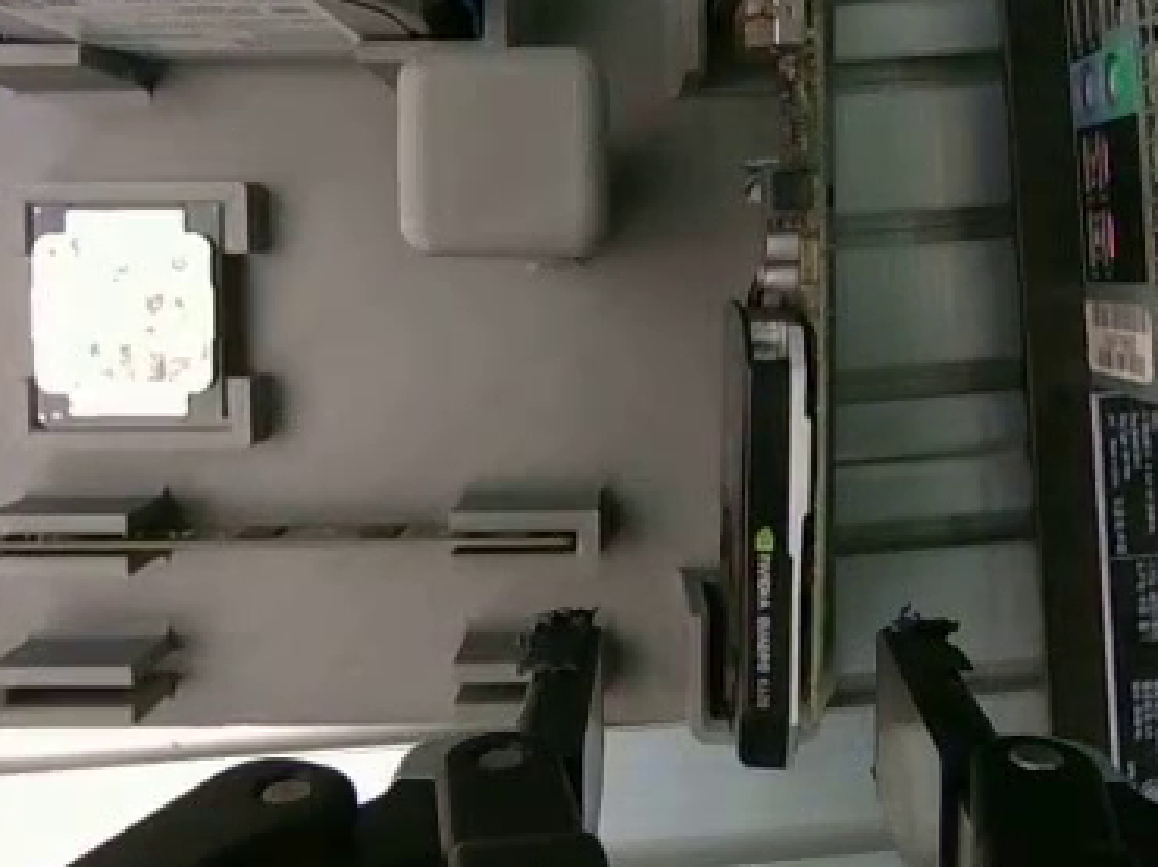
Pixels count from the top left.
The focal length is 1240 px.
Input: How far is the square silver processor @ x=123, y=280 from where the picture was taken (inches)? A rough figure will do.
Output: 12
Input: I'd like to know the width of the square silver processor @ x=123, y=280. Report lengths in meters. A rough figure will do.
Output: 0.04
